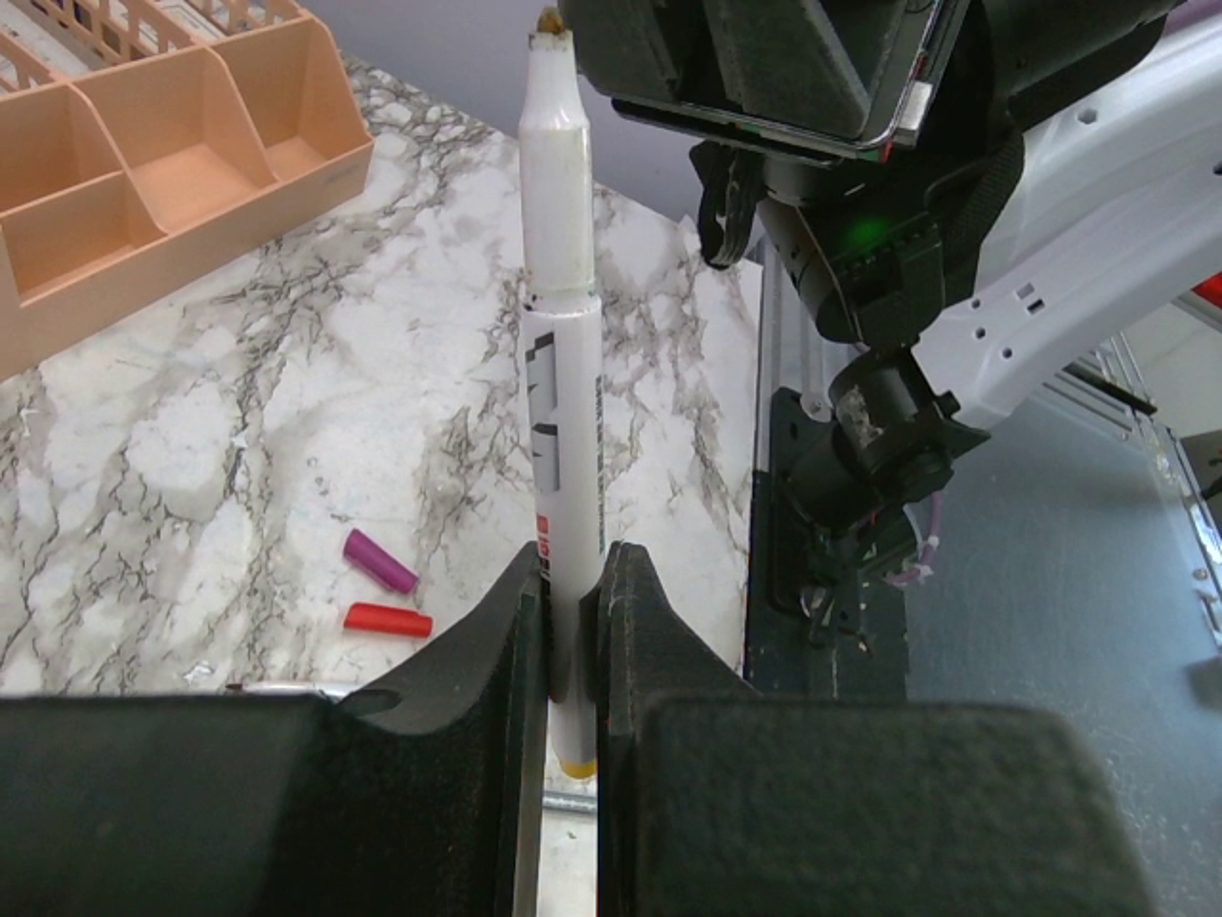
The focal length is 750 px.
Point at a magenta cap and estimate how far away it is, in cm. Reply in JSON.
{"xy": [363, 553], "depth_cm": 37.5}
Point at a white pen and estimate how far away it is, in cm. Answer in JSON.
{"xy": [562, 319], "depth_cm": 8.9}
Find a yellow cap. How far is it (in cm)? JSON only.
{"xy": [579, 768], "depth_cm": 12.7}
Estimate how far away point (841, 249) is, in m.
0.25
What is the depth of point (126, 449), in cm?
36.0
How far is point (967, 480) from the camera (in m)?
0.66
